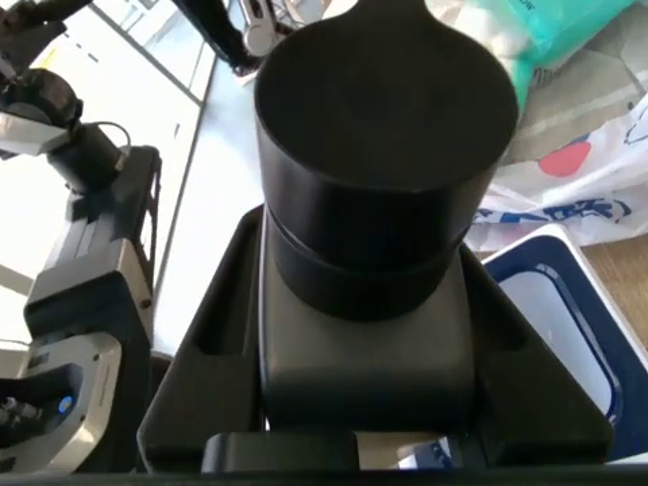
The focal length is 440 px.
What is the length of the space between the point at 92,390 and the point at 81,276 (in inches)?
6.12

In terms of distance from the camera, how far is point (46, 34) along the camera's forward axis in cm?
44.9

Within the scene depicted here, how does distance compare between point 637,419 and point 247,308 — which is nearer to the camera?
point 247,308

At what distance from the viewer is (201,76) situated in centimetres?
302.3

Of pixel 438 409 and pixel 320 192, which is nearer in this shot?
pixel 320 192

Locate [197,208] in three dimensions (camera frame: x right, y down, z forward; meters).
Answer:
(-0.627, -0.172, 2.161)

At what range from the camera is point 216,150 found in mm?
2358

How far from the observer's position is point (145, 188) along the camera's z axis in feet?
1.895

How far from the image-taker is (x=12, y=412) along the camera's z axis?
0.404 metres

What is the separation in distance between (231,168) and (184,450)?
2.159m

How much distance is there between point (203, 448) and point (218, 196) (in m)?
2.098

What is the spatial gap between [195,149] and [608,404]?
2629 mm

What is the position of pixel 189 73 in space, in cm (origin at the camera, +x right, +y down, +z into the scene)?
(-92.1, -116.5, 296.5)

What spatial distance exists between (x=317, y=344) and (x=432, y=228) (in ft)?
0.101

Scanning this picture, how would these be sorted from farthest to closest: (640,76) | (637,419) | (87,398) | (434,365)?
(87,398), (640,76), (637,419), (434,365)

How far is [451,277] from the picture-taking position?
0.084m

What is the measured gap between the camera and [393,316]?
77 mm

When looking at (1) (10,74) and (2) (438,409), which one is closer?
(2) (438,409)

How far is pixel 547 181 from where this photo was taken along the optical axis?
0.244m

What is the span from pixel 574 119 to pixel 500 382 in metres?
0.264

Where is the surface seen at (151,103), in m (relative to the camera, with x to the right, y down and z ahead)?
(-1.059, -0.863, 2.651)

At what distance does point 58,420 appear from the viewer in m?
0.404

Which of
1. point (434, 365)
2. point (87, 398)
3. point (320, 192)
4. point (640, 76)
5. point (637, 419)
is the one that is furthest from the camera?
point (87, 398)
